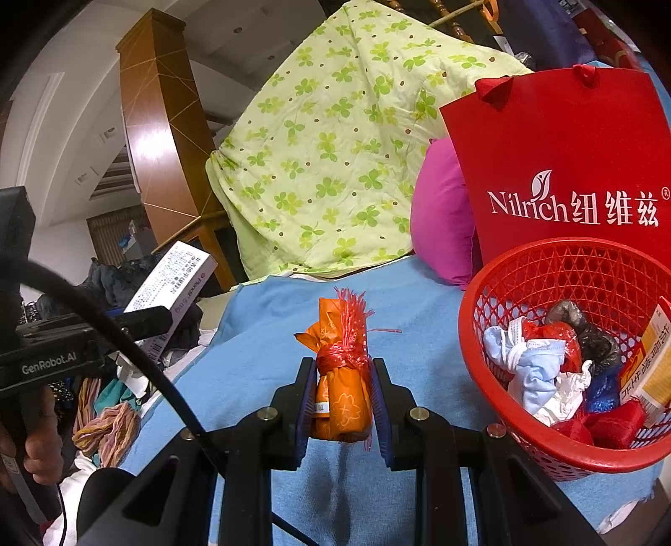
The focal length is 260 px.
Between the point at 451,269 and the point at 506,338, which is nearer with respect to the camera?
the point at 506,338

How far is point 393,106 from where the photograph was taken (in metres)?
0.689

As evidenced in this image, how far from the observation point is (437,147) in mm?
541

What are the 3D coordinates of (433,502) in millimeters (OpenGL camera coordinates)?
(21, -46, -42)

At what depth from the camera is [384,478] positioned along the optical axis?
0.201 metres

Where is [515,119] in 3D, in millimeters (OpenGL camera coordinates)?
(193, 194, -183)

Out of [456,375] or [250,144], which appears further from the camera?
[250,144]

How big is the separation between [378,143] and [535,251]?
0.955 metres

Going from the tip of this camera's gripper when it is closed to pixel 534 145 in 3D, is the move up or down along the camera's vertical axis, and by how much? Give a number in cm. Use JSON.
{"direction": "up", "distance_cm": 20.1}

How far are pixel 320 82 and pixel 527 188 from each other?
1.143 m

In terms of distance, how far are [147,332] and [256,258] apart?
46.70 inches

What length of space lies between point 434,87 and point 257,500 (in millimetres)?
852

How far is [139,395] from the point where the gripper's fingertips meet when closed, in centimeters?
15.6

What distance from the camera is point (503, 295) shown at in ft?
0.698

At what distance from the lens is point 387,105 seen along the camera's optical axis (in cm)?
70.5

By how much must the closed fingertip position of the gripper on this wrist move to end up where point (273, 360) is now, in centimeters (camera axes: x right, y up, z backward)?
(-13.7, -9.4, -37.9)

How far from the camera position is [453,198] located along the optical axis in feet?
1.442

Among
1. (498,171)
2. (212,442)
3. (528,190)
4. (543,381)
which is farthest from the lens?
(498,171)

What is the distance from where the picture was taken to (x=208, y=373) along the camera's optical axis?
564mm

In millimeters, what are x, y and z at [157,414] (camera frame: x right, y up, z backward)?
(-428, -276, -449)

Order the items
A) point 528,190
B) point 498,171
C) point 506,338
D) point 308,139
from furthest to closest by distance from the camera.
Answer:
point 308,139 → point 498,171 → point 528,190 → point 506,338

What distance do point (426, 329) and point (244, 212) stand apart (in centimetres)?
100.7

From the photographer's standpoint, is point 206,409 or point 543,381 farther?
point 206,409

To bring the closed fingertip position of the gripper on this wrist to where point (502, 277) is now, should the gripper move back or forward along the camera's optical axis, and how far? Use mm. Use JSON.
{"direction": "forward", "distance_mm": 80}

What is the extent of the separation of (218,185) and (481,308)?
1331mm

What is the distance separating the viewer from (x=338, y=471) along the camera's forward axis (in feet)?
0.729

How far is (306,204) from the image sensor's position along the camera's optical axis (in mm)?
1092
